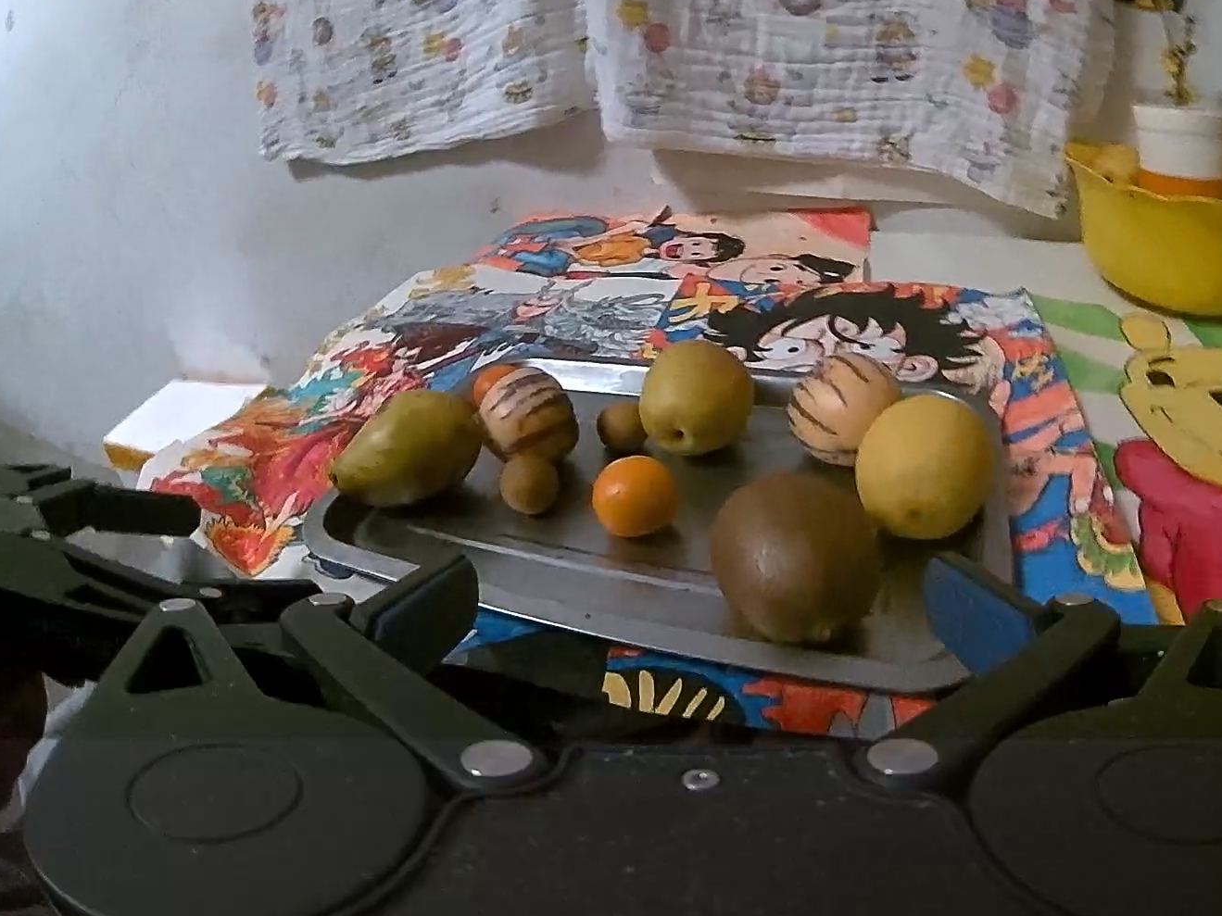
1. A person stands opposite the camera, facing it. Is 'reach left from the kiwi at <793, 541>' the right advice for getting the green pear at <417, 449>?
no
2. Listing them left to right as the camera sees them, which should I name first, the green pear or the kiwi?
the green pear
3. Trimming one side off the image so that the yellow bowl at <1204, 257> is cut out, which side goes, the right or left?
right
